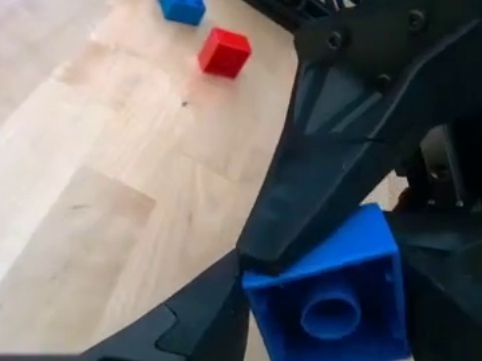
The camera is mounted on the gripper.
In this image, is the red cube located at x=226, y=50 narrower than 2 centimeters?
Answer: no
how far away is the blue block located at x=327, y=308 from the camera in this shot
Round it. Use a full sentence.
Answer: The z-distance from the camera to the blue block located at x=327, y=308 is 10 centimeters.
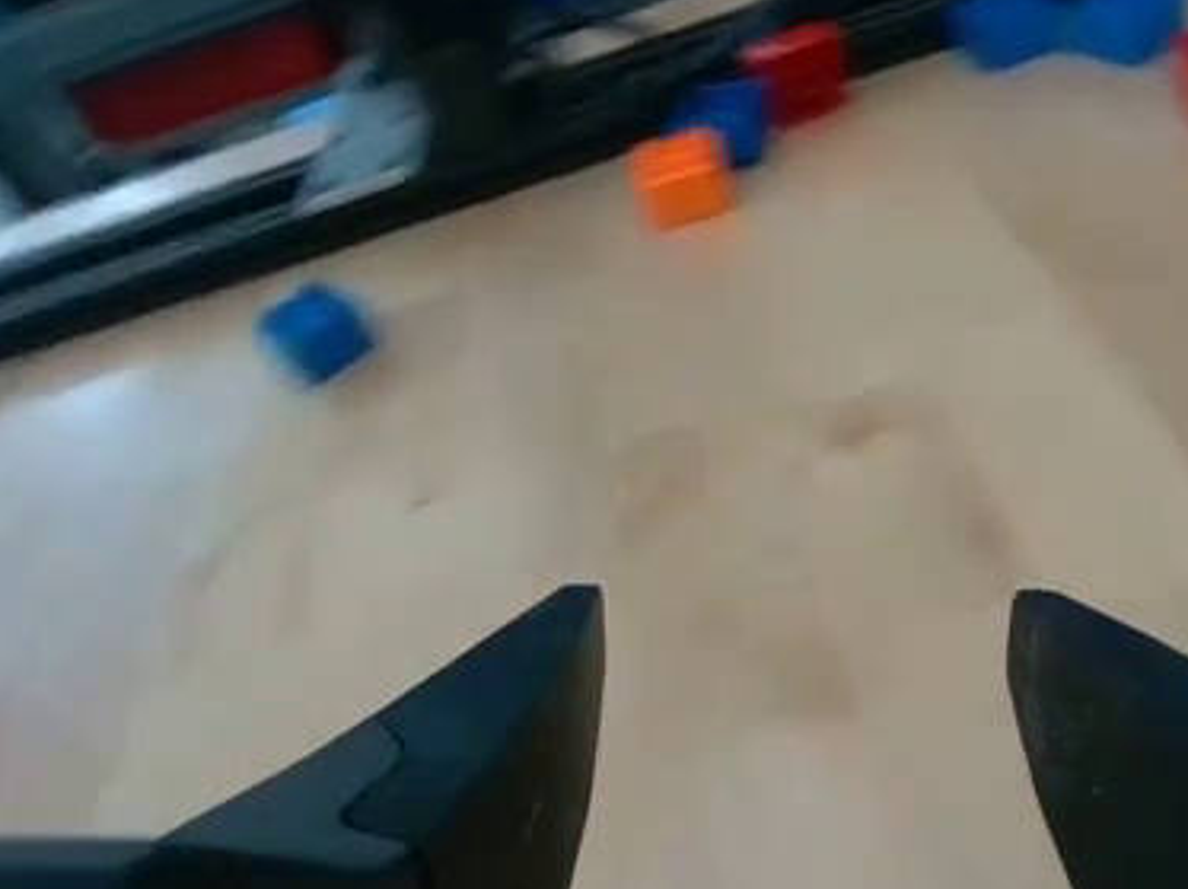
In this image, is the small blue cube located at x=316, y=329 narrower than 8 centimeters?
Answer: yes
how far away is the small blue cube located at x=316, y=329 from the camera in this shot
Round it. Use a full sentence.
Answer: The z-distance from the camera to the small blue cube located at x=316, y=329 is 37 centimeters.
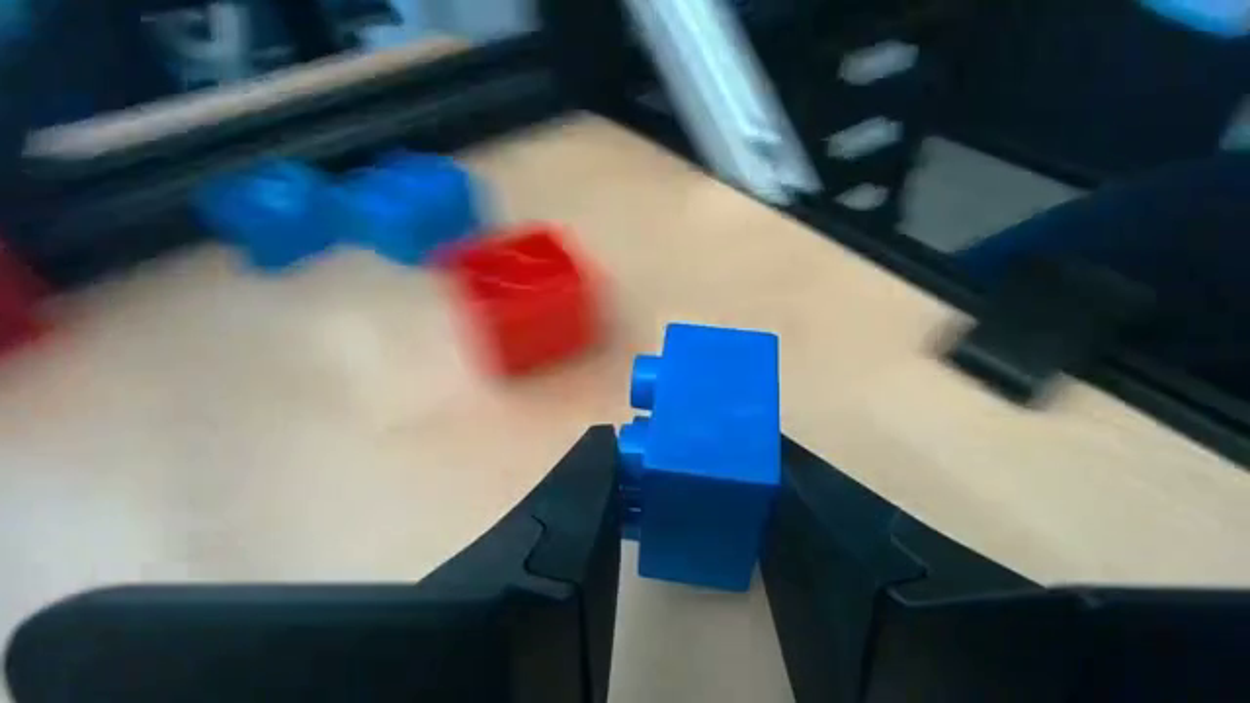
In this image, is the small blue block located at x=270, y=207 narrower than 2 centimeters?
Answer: no
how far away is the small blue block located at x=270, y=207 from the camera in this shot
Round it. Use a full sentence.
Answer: The z-distance from the camera to the small blue block located at x=270, y=207 is 20 centimeters.
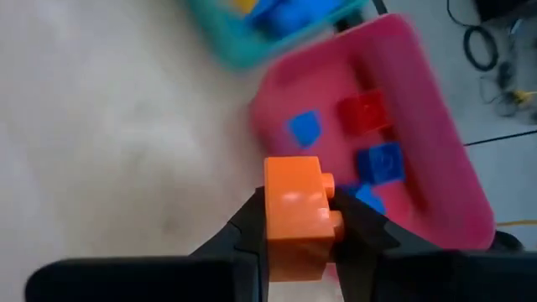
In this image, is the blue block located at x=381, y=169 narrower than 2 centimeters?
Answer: no
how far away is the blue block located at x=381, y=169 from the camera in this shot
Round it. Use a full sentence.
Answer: The z-distance from the camera to the blue block located at x=381, y=169 is 23 centimeters.
